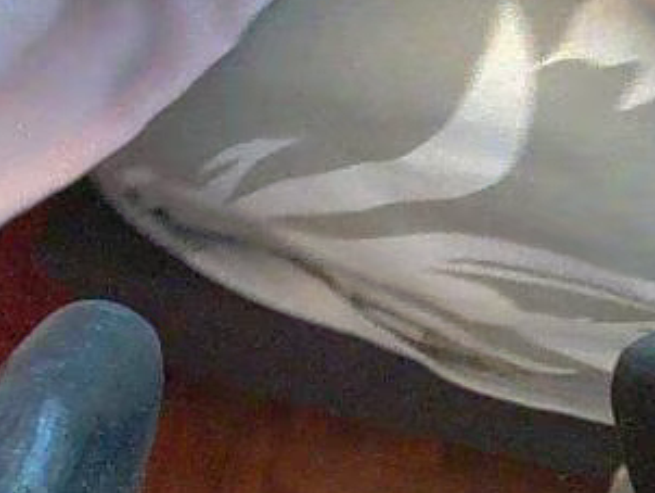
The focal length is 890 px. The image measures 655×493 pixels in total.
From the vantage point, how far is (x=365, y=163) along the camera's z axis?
0.696ft

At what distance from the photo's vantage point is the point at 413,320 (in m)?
0.268

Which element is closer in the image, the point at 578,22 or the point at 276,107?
the point at 578,22

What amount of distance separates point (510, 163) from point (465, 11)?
36 millimetres

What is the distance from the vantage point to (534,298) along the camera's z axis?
234 mm

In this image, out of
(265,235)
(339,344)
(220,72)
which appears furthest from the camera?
(339,344)

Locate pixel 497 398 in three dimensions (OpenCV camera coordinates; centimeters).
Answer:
(6.2, 5.6, 31.3)

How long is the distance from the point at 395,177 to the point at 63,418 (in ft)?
0.489

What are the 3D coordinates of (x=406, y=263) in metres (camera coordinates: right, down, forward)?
(0.022, 0.005, 0.239)

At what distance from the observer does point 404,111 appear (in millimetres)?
197

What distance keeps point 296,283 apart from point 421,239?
2.49 inches

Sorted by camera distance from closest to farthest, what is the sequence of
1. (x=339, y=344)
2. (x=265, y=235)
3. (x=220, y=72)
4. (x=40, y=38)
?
(x=40, y=38) < (x=220, y=72) < (x=265, y=235) < (x=339, y=344)

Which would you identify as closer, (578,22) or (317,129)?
(578,22)

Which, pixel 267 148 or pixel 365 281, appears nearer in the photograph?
pixel 267 148

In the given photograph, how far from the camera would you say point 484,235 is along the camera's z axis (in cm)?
21.9

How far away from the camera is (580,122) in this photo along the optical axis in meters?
0.182

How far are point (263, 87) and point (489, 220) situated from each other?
62 mm

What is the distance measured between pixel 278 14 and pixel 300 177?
1.81 inches

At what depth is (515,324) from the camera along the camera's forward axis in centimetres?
24.9

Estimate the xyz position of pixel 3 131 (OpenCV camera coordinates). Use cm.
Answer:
(-6.6, -2.3, 17.9)

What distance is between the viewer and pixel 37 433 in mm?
68

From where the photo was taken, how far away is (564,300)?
23.1 cm

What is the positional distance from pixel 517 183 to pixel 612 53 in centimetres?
4.0
